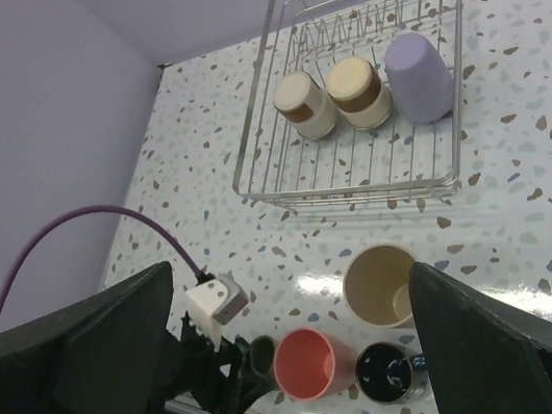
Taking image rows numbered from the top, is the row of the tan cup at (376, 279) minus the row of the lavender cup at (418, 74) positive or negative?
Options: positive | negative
positive
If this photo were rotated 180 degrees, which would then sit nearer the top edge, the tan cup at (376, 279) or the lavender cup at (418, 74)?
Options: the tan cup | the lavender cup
the tan cup
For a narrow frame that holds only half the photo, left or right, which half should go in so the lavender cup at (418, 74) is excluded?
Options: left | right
left
